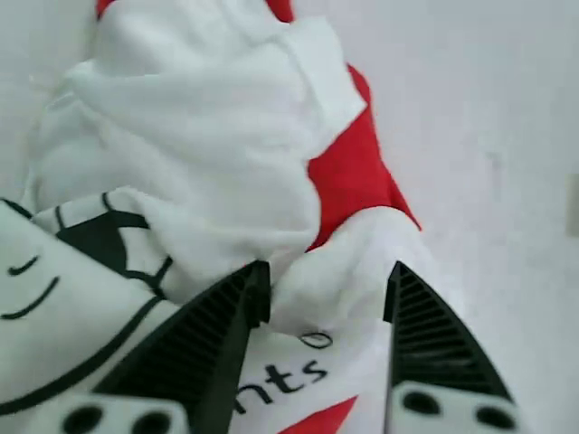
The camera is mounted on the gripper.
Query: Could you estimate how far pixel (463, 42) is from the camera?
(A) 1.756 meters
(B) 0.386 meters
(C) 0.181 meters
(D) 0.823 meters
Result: (C)
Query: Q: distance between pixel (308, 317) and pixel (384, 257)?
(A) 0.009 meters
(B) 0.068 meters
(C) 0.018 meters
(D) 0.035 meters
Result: (D)
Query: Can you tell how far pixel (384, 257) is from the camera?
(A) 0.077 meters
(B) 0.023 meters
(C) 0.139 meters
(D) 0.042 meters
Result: (C)
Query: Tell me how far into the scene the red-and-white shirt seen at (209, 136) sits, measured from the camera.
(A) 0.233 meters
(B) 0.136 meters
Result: (B)
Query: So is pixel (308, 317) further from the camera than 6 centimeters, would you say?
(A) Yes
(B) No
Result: (A)
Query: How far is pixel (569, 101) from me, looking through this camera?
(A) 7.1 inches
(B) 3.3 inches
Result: (A)
